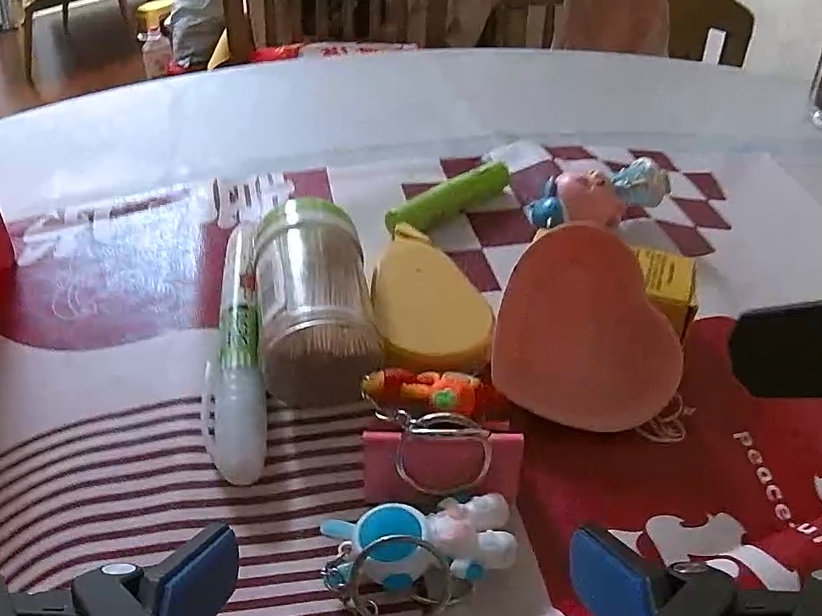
[INFO] the jar seen at (319,342) distance from lens: 210 mm.
[INFO] the jar seen at (319,342) width: 39 mm.
